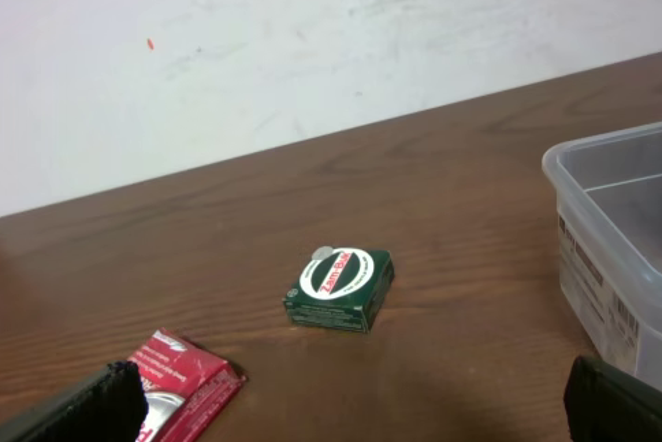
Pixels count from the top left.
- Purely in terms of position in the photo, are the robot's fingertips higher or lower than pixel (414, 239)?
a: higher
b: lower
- b: lower
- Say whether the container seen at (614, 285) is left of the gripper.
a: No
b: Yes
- a: No
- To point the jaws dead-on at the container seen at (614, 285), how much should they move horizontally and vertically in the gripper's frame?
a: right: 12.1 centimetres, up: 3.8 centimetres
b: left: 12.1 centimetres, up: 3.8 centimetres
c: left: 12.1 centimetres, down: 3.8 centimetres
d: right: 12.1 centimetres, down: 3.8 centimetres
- d: right: 12.1 centimetres, down: 3.8 centimetres
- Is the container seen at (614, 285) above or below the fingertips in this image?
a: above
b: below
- a: above
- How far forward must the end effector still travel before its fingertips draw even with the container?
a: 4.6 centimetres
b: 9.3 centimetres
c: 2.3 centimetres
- b: 9.3 centimetres
